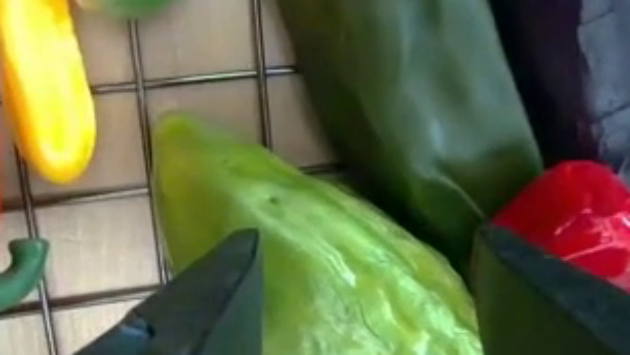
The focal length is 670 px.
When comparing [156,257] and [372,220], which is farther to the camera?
[156,257]

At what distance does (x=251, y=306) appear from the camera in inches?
3.71

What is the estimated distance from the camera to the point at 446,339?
13.2cm

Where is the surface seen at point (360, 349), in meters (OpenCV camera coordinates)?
(0.008, 0.032, 0.127)

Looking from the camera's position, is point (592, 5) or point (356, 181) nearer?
point (592, 5)

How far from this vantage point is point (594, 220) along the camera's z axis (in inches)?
4.89

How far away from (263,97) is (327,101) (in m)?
0.020

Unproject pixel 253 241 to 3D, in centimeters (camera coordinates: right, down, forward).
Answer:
(-0.9, 0.9, 10.1)

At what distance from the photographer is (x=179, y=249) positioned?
0.436 ft

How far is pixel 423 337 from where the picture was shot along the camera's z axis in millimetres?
130

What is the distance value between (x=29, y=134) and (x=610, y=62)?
120 mm

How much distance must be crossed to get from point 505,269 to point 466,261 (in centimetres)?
5.7

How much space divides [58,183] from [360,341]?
0.237 feet

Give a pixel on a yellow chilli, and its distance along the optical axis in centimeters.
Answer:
(35, 29), 13.4 centimeters

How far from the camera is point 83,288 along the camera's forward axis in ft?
0.536

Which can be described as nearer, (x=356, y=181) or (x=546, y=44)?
(x=546, y=44)

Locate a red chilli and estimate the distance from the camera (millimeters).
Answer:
[585,239], 124 millimeters

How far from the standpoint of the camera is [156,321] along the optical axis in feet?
0.244

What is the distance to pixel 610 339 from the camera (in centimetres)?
6.9
